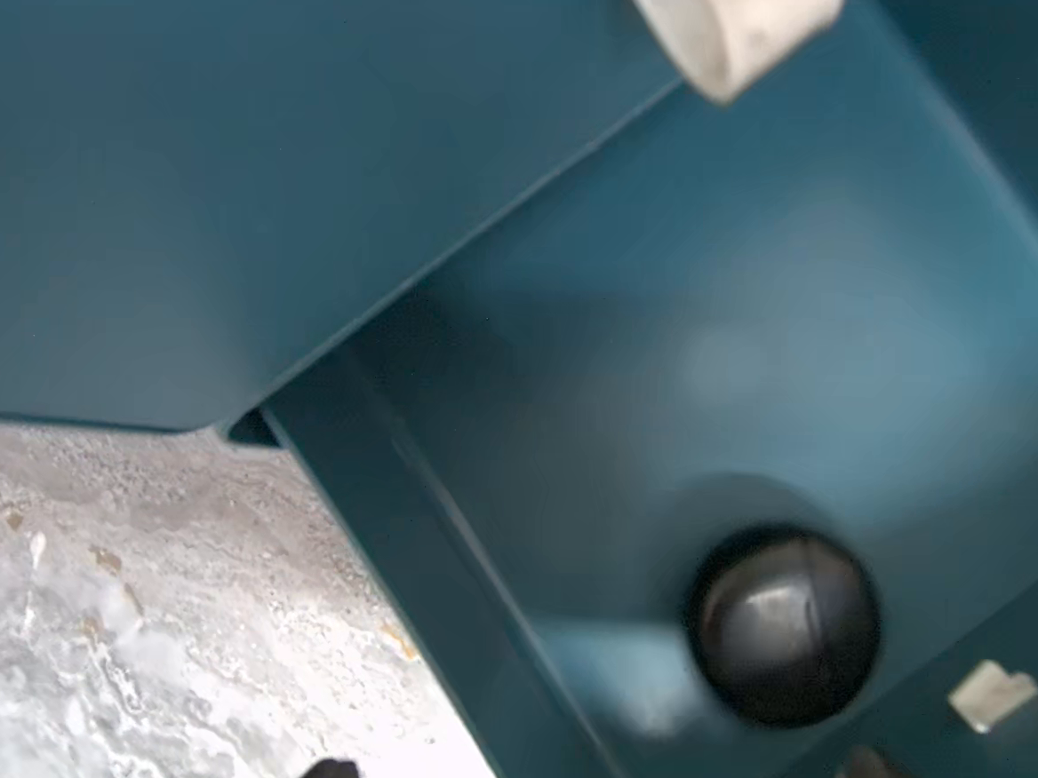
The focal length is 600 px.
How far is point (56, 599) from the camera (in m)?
0.182
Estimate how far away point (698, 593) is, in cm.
15.7
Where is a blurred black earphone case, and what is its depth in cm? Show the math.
Location: (785, 625)
Edges: (708, 681), (869, 584)
Apparent span = √((869 − 708)² + (681 − 584)²) = 188 px
True span ≈ 4.5 cm
Depth = focal length × true span / apparent span = 600 × 4.5 / 188 = 14.4 cm
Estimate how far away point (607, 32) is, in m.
0.073
